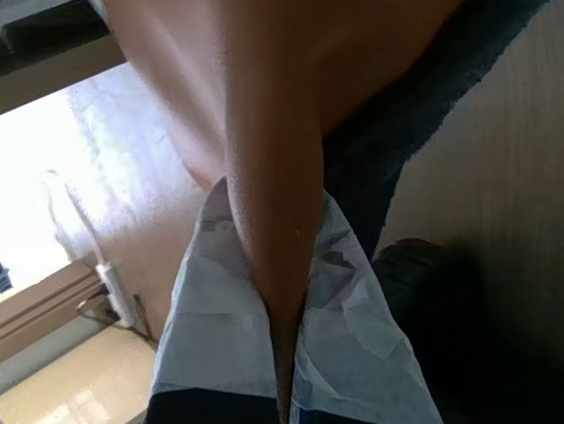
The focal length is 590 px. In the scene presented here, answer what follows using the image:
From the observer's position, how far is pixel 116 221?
147.0 centimetres

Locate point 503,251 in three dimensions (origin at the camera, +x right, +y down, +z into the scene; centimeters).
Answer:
(20.3, 3.7, 57.0)

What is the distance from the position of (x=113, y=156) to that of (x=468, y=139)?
941mm

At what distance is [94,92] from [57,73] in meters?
0.52

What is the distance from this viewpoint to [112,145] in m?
1.29

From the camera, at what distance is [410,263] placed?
592 millimetres

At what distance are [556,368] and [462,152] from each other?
223 mm

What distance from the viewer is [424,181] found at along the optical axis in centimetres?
61.4

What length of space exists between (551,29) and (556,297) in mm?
234

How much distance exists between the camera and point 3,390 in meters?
1.45

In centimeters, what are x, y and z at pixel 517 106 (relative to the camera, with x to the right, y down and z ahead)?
(18.7, -8.4, 49.9)

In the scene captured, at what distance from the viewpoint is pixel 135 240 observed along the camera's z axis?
4.624ft

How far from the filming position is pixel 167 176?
3.662 ft

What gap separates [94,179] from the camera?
1.49 meters

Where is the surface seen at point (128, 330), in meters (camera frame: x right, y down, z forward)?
(-0.469, 0.361, 1.733)

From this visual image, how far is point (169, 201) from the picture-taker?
1162 mm
